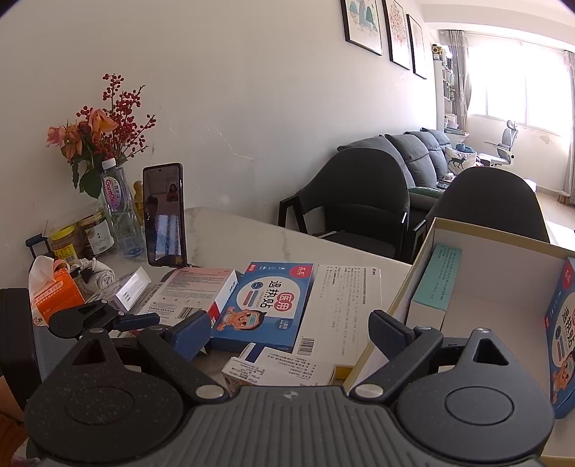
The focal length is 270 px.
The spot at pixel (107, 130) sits 440 mm from the camera.
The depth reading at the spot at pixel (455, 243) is 316 mm.
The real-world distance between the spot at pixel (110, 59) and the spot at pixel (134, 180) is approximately 365 mm.
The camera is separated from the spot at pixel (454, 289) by 338 mm.
